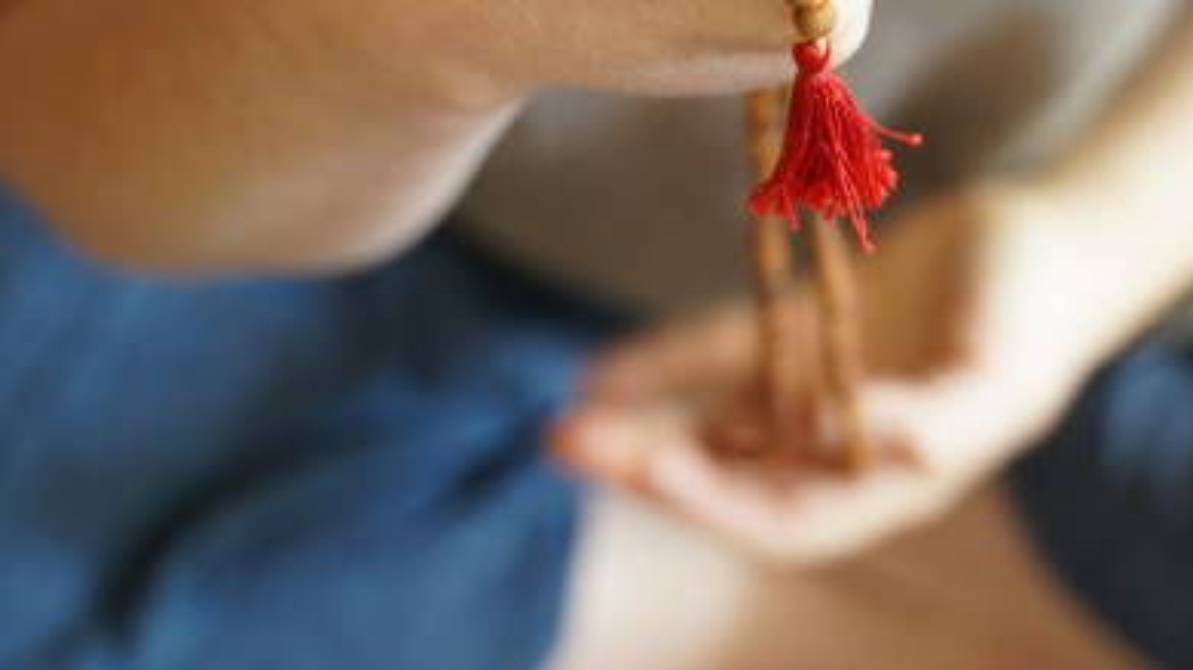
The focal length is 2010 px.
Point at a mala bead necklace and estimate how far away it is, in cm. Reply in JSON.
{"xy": [818, 96], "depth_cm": 33.1}
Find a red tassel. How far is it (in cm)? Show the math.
Location: (827, 151)
Edges: (821, 44), (867, 252)
Span in the image = √((867 - 821)² + (252 - 44)²) = 213 px
Real span ≈ 3.6 cm
Depth = focal length · real span / span in the image = 2010 · 3.6 / 213 = 34.0 cm
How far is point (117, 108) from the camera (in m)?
0.45
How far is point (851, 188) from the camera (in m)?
0.34
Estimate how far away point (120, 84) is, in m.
0.44
